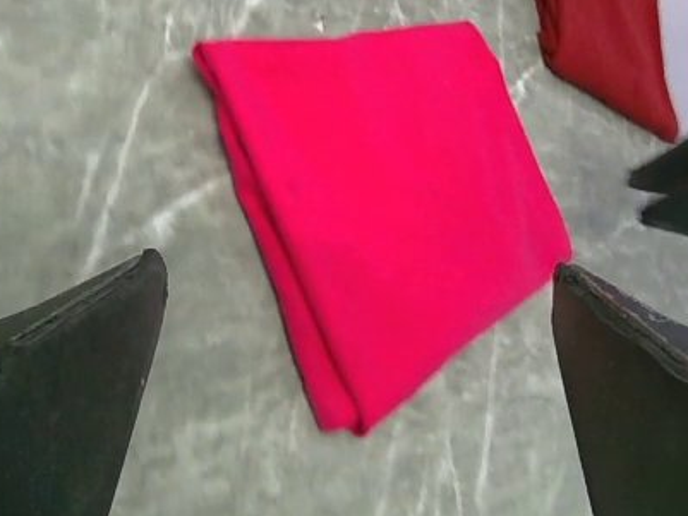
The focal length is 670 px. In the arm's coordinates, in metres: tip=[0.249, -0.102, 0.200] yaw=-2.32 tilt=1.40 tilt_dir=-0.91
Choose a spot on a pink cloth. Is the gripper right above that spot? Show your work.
Pink cloth: pixel (398, 206)
Where the gripper would land: (55, 382)
Offset right in the picture: about 0.165 m
Offset up in the picture: about 0.125 m
Picture right, in the arm's axes = (cos(yaw), sin(yaw)) = (cos(-2.32), sin(-2.32)) = (-0.681, -0.732)
Picture up, in the arm's axes = (-sin(yaw), cos(yaw)) = (0.732, -0.681)
Move = offset right * picture right + offset up * picture up = 0.165 * (-0.681, -0.732) + 0.125 * (0.732, -0.681) = (-0.021, -0.206) m
Target = tip + move = (0.249, -0.102) + (-0.021, -0.206) = (0.228, -0.308) m
Distance to move = sqrt((-0.021)^2 + (-0.206)^2) = 0.207 m
Lined up (within 0.02 m)? 0.207 >= 0.02, so no
